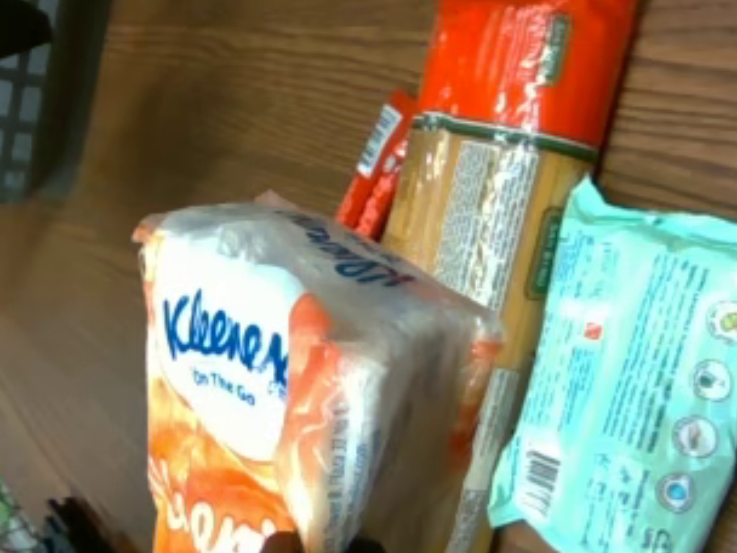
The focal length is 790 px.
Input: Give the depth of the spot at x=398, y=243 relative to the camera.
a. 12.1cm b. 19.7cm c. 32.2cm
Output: c. 32.2cm
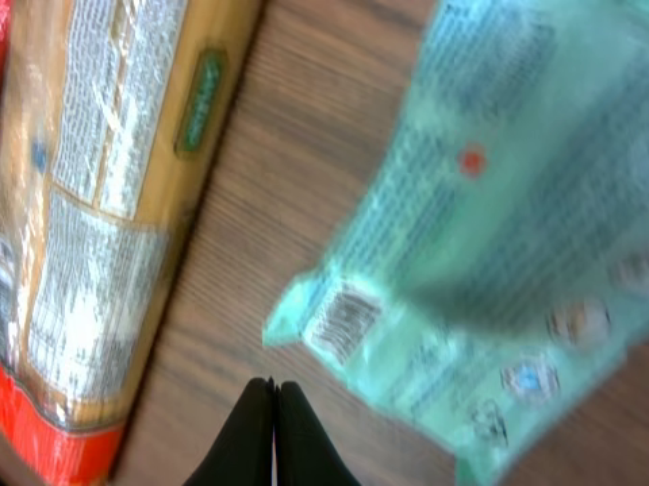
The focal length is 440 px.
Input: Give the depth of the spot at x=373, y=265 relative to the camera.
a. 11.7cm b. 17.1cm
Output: a. 11.7cm
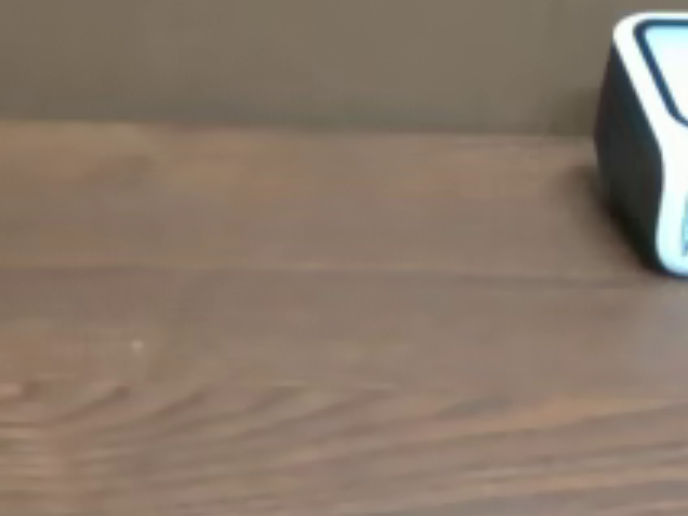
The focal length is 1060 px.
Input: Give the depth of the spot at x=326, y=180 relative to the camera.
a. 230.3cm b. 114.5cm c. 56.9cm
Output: c. 56.9cm
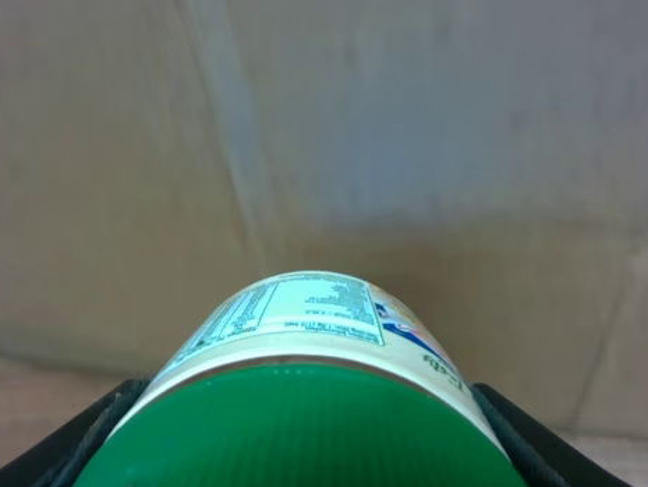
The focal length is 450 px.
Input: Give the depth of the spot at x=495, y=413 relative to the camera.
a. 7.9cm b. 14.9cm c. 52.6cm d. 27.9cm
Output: a. 7.9cm
